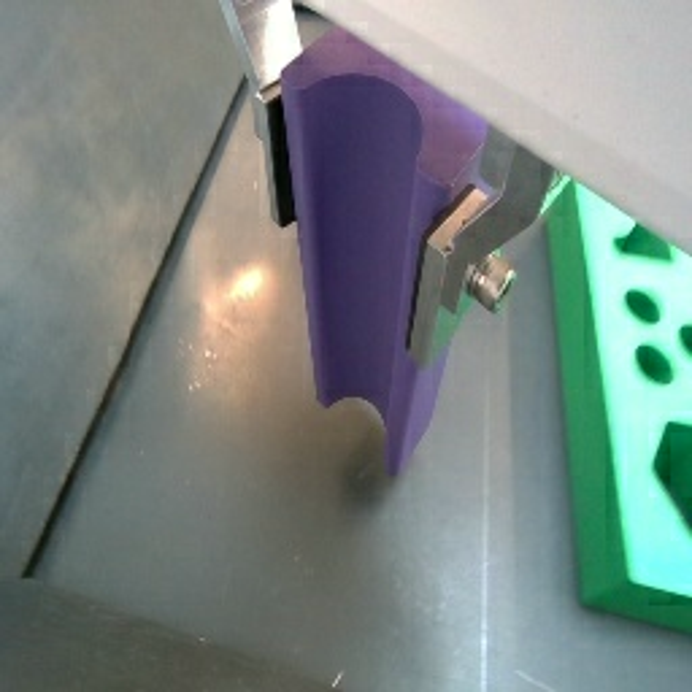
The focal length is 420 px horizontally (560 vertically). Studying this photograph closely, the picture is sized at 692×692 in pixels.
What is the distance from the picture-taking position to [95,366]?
0.898 feet

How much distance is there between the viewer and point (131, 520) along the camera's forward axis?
25.0 centimetres

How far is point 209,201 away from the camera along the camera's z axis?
36.3cm

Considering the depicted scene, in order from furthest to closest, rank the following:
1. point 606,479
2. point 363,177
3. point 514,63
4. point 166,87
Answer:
1. point 166,87
2. point 606,479
3. point 363,177
4. point 514,63

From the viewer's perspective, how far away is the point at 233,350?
30.0 centimetres

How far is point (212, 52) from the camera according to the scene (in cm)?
40.5

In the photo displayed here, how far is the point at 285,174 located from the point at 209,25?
1.066 feet

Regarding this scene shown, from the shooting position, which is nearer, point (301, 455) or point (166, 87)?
point (301, 455)

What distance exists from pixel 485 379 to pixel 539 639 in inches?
4.73

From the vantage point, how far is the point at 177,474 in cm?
26.1

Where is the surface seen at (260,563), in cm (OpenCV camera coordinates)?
(-4.4, 9.3, 23.9)

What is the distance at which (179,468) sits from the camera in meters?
0.263

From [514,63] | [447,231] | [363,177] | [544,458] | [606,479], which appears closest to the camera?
[514,63]

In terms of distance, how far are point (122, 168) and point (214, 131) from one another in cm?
9.9

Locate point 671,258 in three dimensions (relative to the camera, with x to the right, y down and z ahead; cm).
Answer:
(21.7, -4.3, 27.2)

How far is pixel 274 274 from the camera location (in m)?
0.329

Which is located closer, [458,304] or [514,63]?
[514,63]

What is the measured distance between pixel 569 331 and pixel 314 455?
0.182 metres

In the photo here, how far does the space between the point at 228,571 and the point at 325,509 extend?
61mm

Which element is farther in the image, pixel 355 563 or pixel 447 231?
pixel 355 563

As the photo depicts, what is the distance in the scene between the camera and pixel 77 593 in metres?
0.233

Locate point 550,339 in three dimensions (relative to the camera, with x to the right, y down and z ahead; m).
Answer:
(0.153, -0.004, 0.303)

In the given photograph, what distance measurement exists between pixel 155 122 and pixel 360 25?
0.316 m
